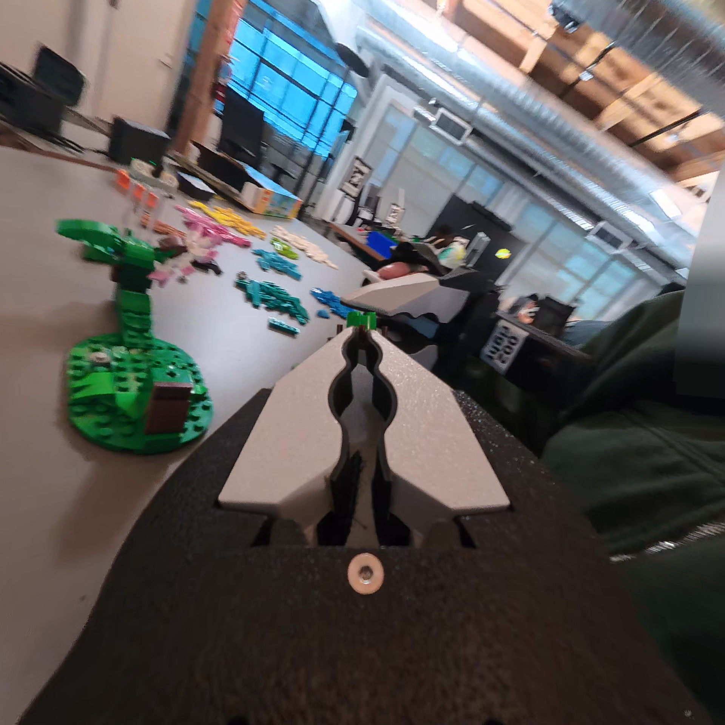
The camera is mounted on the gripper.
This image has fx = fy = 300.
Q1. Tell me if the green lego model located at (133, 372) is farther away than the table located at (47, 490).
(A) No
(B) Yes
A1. (B) Yes

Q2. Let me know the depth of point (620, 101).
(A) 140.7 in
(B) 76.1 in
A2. (A) 140.7 in

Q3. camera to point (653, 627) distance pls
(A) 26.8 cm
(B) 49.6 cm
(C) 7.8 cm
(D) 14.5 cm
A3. (D) 14.5 cm

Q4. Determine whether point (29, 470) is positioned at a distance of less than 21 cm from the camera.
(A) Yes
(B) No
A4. (A) Yes

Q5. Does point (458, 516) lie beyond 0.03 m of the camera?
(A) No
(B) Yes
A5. (B) Yes

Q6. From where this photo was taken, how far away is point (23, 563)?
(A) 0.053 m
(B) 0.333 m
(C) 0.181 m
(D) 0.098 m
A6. (D) 0.098 m

